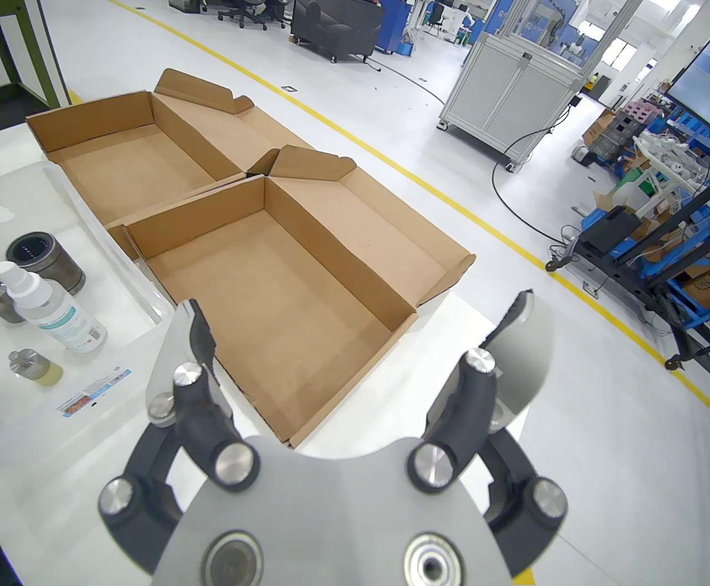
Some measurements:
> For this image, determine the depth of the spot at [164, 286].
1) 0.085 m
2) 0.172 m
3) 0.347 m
3
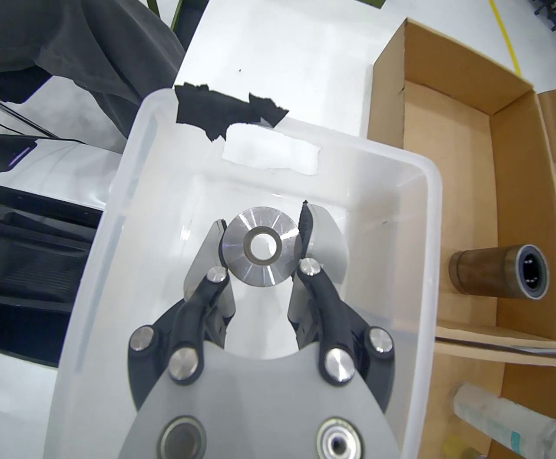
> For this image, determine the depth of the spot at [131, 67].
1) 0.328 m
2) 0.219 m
1
